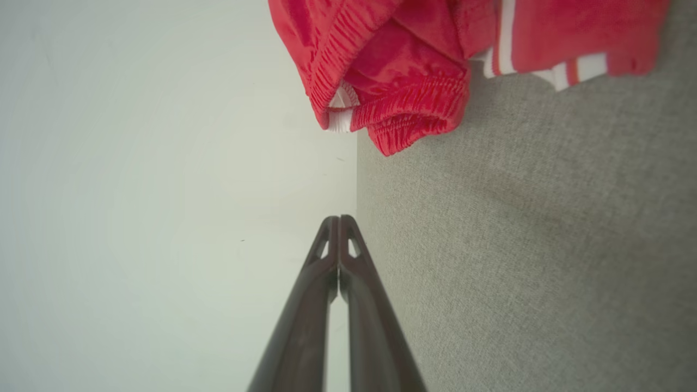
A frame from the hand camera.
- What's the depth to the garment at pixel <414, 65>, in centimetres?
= 10.3
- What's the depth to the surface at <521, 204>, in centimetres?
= 11.9
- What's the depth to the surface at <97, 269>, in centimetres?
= 49.2
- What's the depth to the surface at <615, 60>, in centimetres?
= 7.3
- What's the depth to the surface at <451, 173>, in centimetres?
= 16.4
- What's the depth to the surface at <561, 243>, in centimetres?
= 10.4
